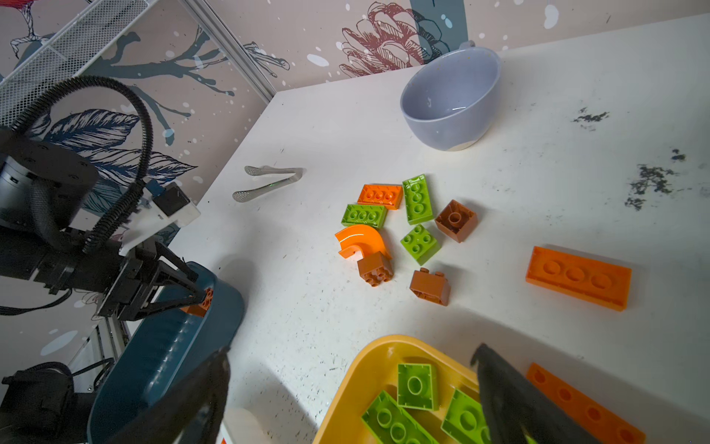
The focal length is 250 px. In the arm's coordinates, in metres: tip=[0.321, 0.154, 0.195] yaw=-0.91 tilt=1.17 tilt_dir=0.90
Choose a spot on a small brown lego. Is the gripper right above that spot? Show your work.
Small brown lego: pixel (457, 221)
Spot straight below the gripper: (448, 393)
Gap right in the picture: about 0.046 m
Gap up in the picture: about 0.153 m
Picture right, in the arm's axes = (cos(yaw), sin(yaw)) = (cos(-0.91), sin(-0.91)) = (0.614, -0.790)
Picture up, in the arm's axes = (-sin(yaw), cos(yaw)) = (0.790, 0.614)
Move = gap right * picture right + gap up * picture up = 0.046 * (0.614, -0.790) + 0.153 * (0.790, 0.614) = (0.149, 0.058) m
New position = tip + move = (0.321, 0.154) + (0.149, 0.058) = (0.470, 0.212) m
Distance to move = sqrt(0.149^2 + 0.058^2) = 0.160 m
Lined up (within 0.02 m)? 0.160 >= 0.02, so no
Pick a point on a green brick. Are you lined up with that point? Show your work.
Green brick: pixel (393, 426)
Spot straight below the gripper: (448, 393)
Gap right in the picture: about -0.048 m
Gap up in the picture: about -0.022 m
Picture right, in the arm's axes = (cos(yaw), sin(yaw)) = (cos(-0.91), sin(-0.91)) = (0.614, -0.790)
Picture up, in the arm's axes = (-sin(yaw), cos(yaw)) = (0.790, 0.614)
Move = gap right * picture right + gap up * picture up = -0.048 * (0.614, -0.790) + (-0.022) * (0.790, 0.614) = (-0.047, 0.024) m
New position = tip + move = (0.321, 0.154) + (-0.047, 0.024) = (0.274, 0.178) m
Distance to move = sqrt((-0.047)^2 + 0.024^2) = 0.053 m
Lined up (within 0.02 m)? 0.053 >= 0.02, so no
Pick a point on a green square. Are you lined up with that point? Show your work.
Green square: pixel (418, 390)
Spot straight below the gripper: (448, 393)
Gap right in the picture: about -0.023 m
Gap up in the picture: about 0.001 m
Picture right, in the arm's axes = (cos(yaw), sin(yaw)) = (cos(-0.91), sin(-0.91)) = (0.614, -0.790)
Picture up, in the arm's axes = (-sin(yaw), cos(yaw)) = (0.790, 0.614)
Move = gap right * picture right + gap up * picture up = -0.023 * (0.614, -0.790) + 0.001 * (0.790, 0.614) = (-0.013, 0.019) m
New position = tip + move = (0.321, 0.154) + (-0.013, 0.019) = (0.308, 0.173) m
Distance to move = sqrt((-0.013)^2 + 0.019^2) = 0.023 m
Lined up (within 0.02 m)? 0.023 >= 0.02, so no
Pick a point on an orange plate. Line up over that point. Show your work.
Orange plate: pixel (371, 376)
Spot straight below the gripper: (448, 393)
Gap right in the picture: about -0.058 m
Gap up in the picture: about 0.011 m
Picture right, in the arm's axes = (cos(yaw), sin(yaw)) = (cos(-0.91), sin(-0.91)) = (0.614, -0.790)
Picture up, in the arm's axes = (-sin(yaw), cos(yaw)) = (0.790, 0.614)
Move = gap right * picture right + gap up * picture up = -0.058 * (0.614, -0.790) + 0.011 * (0.790, 0.614) = (-0.027, 0.053) m
New position = tip + move = (0.321, 0.154) + (-0.027, 0.053) = (0.294, 0.207) m
Distance to move = sqrt((-0.027)^2 + 0.053^2) = 0.059 m
Lined up already (within 0.02 m)? 0.059 >= 0.02, so no
